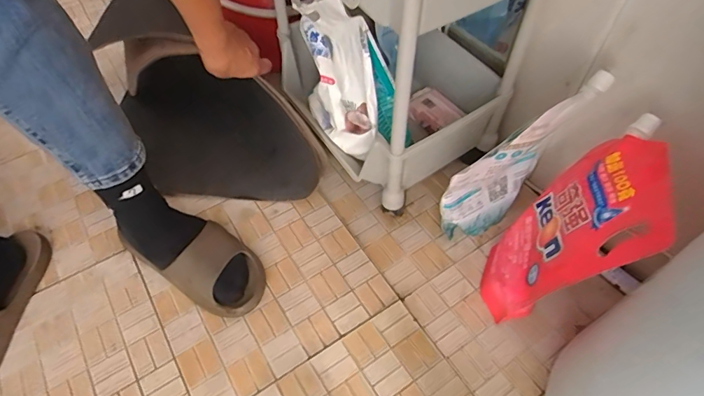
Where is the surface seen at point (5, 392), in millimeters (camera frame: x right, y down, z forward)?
(-432, 243, 534)

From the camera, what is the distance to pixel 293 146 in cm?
73.6

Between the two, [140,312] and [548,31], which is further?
[140,312]

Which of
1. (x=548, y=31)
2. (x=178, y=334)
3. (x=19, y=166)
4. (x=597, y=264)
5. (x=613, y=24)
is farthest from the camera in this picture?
(x=19, y=166)

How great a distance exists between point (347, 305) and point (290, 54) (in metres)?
0.40

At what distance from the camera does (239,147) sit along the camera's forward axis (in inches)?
29.83

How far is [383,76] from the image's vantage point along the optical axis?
0.59 m

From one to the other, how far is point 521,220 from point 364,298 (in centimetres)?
23.8

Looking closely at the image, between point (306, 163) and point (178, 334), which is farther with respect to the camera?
point (306, 163)

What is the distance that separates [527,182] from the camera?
672 mm

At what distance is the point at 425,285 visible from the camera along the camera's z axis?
1.976 ft

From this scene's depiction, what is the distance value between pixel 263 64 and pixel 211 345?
1.309ft

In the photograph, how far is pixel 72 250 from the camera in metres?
0.65

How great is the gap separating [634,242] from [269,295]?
0.45 meters

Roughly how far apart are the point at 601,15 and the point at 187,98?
2.359ft

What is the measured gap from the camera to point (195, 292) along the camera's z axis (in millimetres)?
579

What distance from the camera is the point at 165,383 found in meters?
0.54

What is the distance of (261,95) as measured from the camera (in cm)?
85.3

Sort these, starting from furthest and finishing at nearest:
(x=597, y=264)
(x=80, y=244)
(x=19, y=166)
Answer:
(x=19, y=166) > (x=80, y=244) > (x=597, y=264)

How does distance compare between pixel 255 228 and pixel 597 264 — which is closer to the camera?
pixel 597 264

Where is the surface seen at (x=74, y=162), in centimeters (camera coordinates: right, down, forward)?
(-32.2, -4.1, 49.6)

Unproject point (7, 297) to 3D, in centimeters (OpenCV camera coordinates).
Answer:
(-45.7, 13.2, 56.8)

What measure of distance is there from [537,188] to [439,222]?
0.16m
